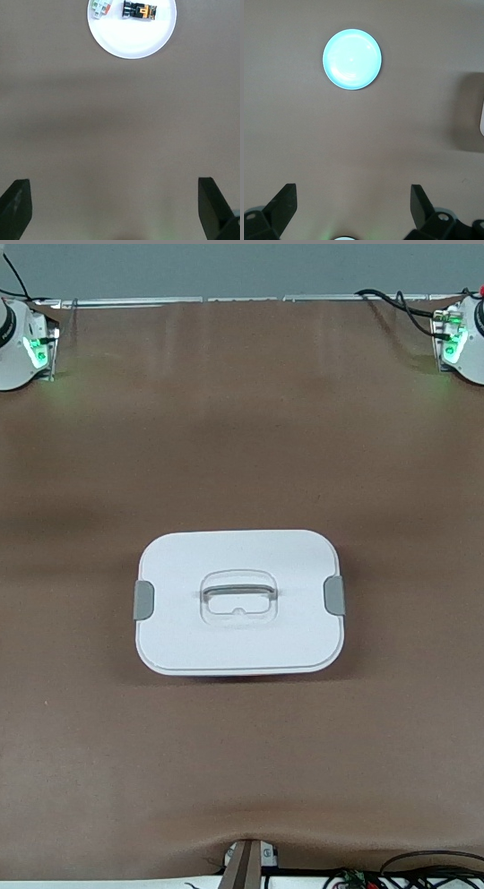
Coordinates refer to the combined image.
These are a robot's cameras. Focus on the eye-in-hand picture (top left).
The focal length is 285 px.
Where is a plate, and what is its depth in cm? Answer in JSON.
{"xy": [139, 43], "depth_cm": 61.4}
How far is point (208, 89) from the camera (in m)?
0.629
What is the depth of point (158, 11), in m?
0.599
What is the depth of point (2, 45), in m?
0.623
